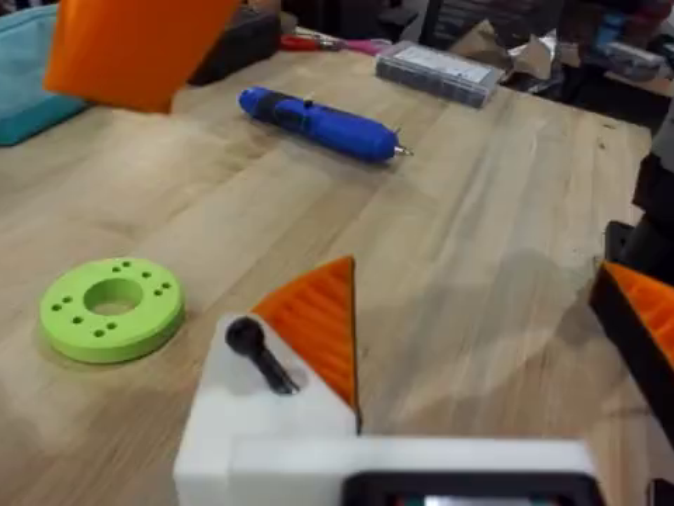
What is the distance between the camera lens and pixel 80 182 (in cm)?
49.1

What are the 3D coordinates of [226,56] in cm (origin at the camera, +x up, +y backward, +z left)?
(27.9, -73.9, 15.6)

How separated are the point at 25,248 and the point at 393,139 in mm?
377

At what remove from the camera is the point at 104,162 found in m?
0.527

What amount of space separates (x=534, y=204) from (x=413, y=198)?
149 millimetres

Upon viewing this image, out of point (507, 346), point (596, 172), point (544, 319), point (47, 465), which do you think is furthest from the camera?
point (596, 172)

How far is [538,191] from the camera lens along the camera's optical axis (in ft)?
2.009

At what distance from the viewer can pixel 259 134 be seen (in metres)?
0.626

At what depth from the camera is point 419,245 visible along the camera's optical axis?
19.21 inches

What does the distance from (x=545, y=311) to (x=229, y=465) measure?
39.2cm

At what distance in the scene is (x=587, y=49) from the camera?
1.937 m

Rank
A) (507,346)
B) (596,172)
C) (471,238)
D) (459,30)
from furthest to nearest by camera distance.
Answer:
1. (459,30)
2. (596,172)
3. (471,238)
4. (507,346)

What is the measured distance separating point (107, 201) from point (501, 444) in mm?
450

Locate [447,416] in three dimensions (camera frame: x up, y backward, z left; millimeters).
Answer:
(-109, -337, -74)

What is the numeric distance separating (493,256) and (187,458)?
423 millimetres

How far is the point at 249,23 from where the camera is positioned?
2.530 ft

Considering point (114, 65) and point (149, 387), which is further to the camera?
point (149, 387)

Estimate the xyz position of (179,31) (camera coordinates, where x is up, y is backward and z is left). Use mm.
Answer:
(36, -84, 25)

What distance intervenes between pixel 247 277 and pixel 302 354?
28.3cm

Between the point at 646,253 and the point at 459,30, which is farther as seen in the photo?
the point at 459,30

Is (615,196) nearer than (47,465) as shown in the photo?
No

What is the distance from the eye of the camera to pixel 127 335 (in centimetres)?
32.9

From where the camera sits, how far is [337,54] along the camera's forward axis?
3.006 ft
